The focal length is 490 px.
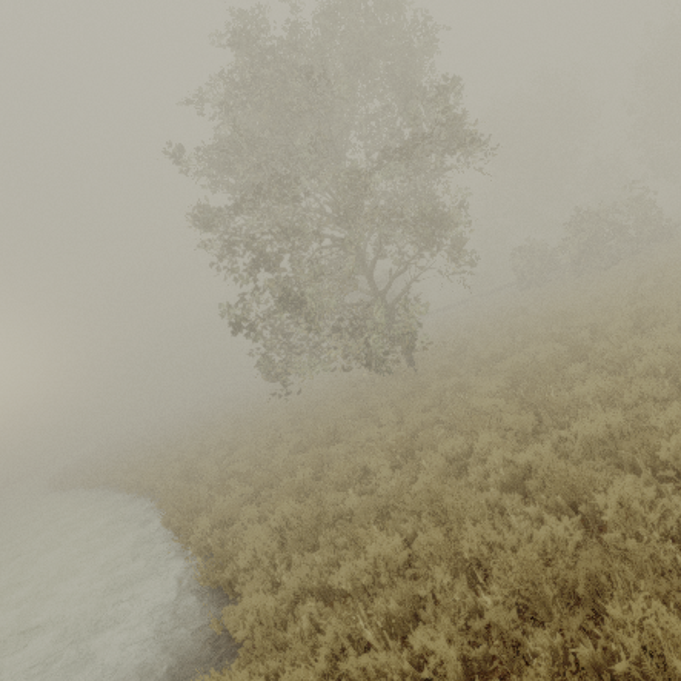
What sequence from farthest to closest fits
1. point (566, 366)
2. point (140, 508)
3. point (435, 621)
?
point (140, 508) → point (566, 366) → point (435, 621)

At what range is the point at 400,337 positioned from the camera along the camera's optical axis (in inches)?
614

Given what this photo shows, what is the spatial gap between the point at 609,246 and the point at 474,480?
22417 millimetres

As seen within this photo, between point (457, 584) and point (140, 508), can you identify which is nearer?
point (457, 584)

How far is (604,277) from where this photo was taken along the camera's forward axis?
2062 cm

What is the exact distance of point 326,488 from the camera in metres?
10.5

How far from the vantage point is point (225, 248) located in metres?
15.3

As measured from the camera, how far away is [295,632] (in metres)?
5.27

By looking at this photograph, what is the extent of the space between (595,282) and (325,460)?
1622cm

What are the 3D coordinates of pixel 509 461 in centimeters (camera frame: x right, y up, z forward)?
(258, -182, 758)

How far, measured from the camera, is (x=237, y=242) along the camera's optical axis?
15305 millimetres

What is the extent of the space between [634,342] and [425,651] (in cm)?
722

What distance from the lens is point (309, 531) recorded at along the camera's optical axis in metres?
8.17

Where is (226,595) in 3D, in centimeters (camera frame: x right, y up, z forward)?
(-180, -402, 817)

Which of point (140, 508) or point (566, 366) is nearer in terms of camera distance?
point (566, 366)

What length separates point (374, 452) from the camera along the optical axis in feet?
37.0

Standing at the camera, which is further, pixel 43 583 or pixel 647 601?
pixel 43 583

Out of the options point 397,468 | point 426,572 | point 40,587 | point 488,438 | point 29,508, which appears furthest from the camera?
point 29,508

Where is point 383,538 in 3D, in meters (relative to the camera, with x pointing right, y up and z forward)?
(0.53, -2.37, 6.12)

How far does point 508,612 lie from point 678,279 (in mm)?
13976

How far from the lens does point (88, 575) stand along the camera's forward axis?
43.6 ft
